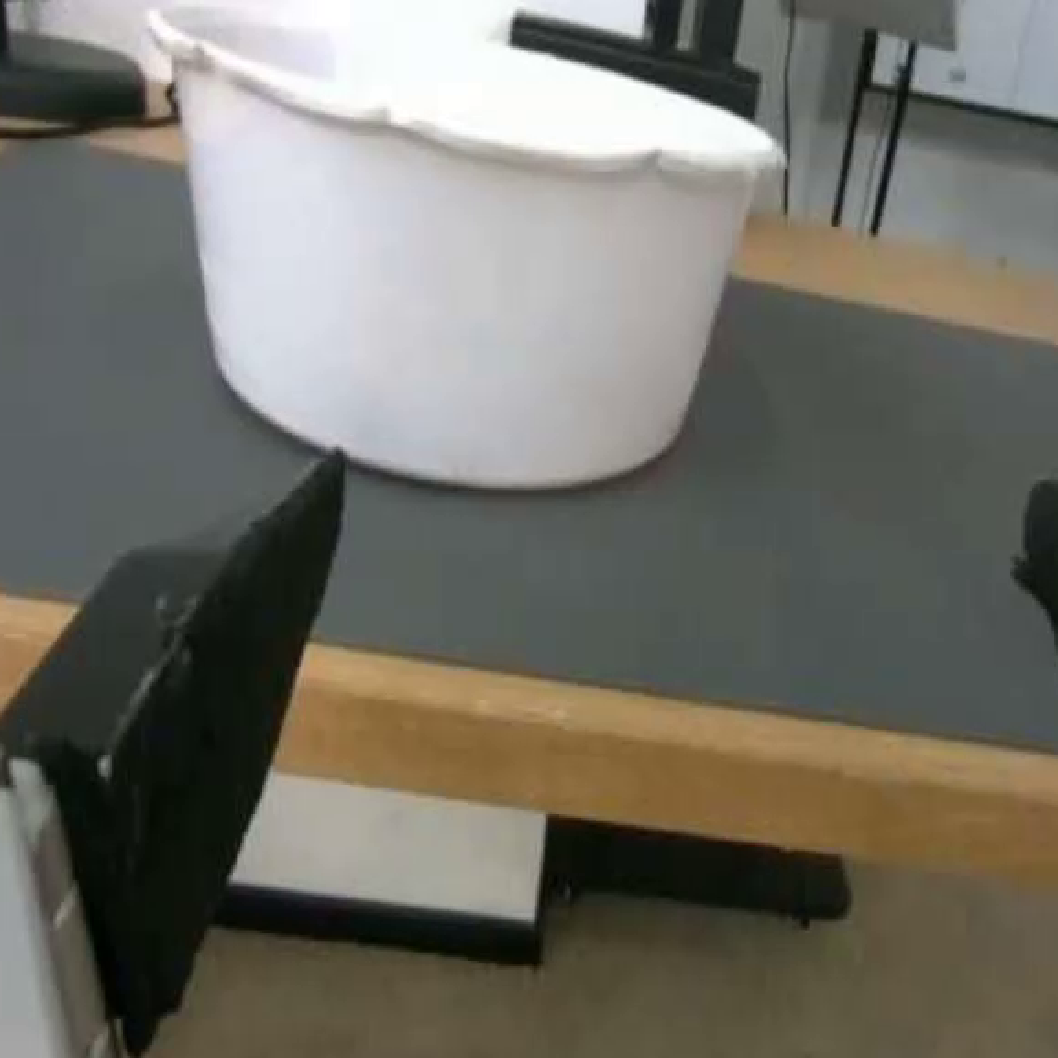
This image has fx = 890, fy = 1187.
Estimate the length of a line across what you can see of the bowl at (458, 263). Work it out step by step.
Physical size: about 18.4 cm
Edge pixels: (195, 234), (720, 292)
Apparent size = sqrt((720 - 195)^2 + (292 - 234)^2) = 528 px
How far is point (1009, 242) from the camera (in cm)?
306.5
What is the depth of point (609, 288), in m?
0.294
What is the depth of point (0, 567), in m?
0.240
